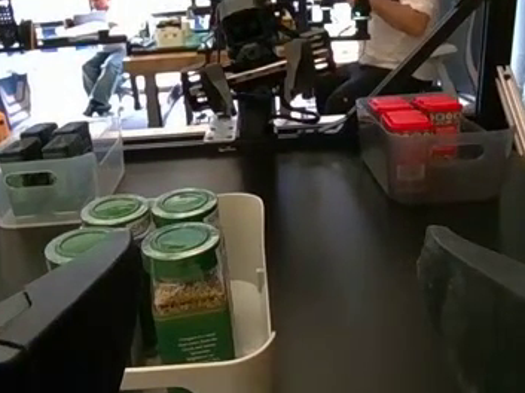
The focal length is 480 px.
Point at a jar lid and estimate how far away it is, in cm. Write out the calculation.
Pixel: (179, 247)
Edges: (181, 224), (181, 279)
Size in pixels = 279 − 224 = 55 px
Actual size ≈ 3.0 cm
Depth = focal length × actual size / size in pixels = 480 × 3.0 / 55 = 26.2 cm
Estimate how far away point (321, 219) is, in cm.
47.3
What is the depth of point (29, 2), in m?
3.254
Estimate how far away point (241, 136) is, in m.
0.710
